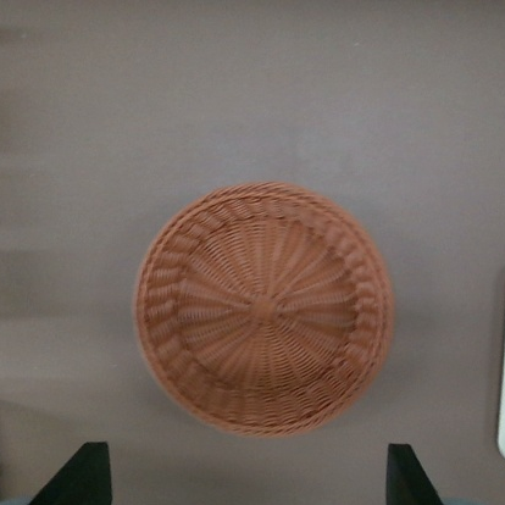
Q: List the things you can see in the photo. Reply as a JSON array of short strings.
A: ["round woven basket", "grey surface", "two dark gripper fingertips", "white object at the right edge"]
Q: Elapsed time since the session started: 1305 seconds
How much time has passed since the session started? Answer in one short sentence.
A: 1305 seconds have passed since the session started.
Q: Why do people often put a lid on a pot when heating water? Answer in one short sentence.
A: A lid keeps the heat in, so the water boils sooner.
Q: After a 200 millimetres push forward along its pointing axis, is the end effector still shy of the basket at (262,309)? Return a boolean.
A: true
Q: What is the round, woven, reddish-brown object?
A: A wicker basket
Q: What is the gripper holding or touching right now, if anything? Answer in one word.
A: Nothing
